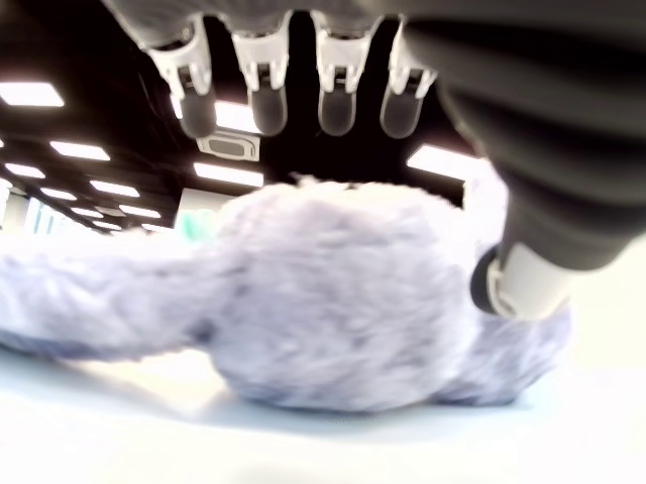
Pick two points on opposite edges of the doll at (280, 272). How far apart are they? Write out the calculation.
Real size ≈ 7.3 cm
Endpoints: (275, 185), (290, 407)
Size in pixels = sqrt((290 - 275)^2 + (407 - 185)^2) = 223 px
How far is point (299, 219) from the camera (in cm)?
12.3
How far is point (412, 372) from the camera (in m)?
0.123
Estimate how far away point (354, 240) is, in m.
0.118
